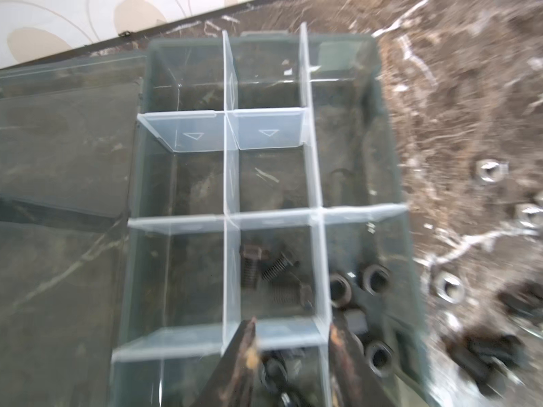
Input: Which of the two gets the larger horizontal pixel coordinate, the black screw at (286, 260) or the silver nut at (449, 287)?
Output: the silver nut
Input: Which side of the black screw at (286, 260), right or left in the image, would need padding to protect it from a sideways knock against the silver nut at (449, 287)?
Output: right
